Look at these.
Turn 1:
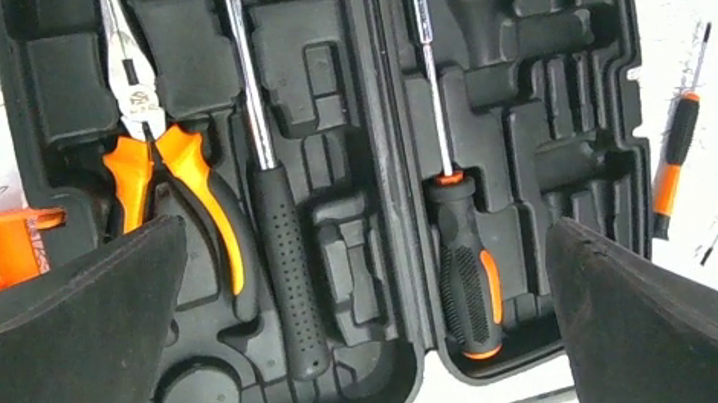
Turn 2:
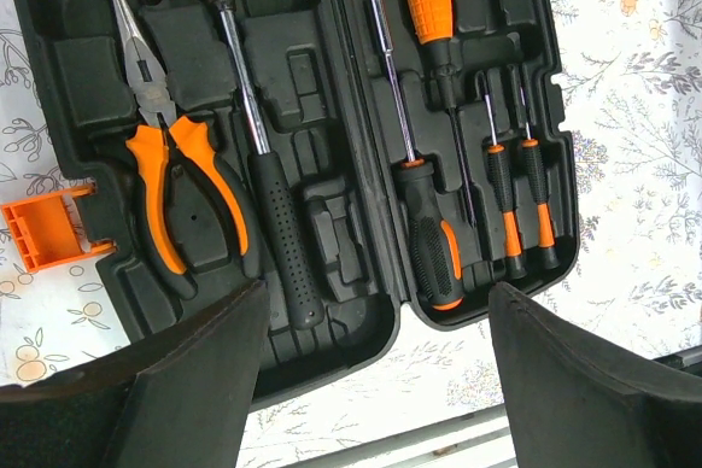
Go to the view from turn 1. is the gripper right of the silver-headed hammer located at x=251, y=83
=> Yes.
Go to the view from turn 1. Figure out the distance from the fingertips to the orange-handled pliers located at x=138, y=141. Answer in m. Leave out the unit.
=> 0.135
